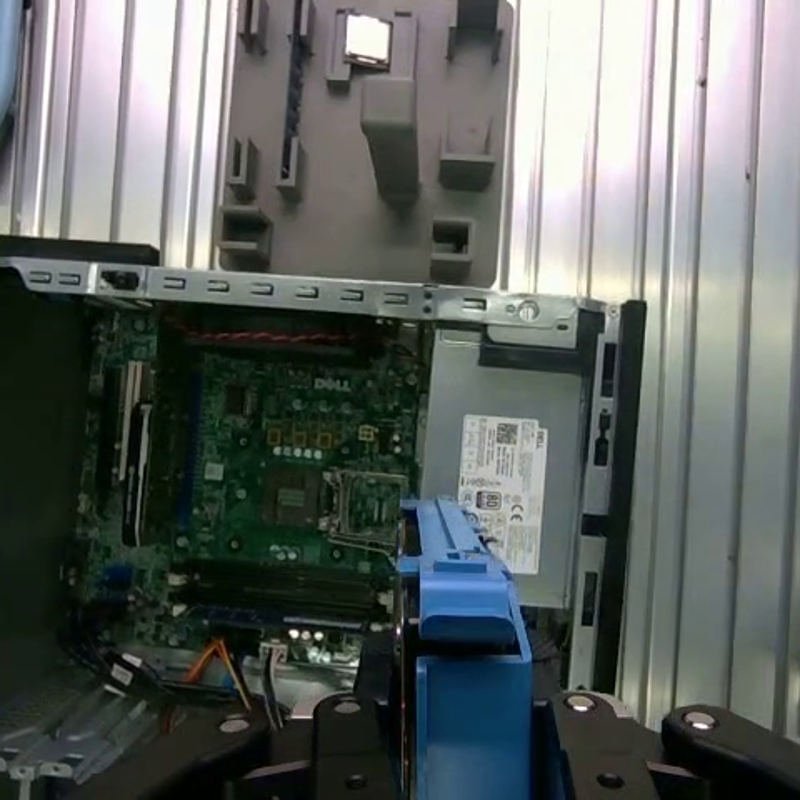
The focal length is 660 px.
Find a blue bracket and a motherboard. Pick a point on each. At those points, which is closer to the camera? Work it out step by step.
Blue bracket: at (474, 662), depth ≈ 12.4 cm
Motherboard: at (252, 442), depth ≈ 47.9 cm
Compare the depths: 12.4 < 47.9
Closer: blue bracket
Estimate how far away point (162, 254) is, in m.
0.51
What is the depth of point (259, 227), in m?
0.48
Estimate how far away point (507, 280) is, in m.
0.50
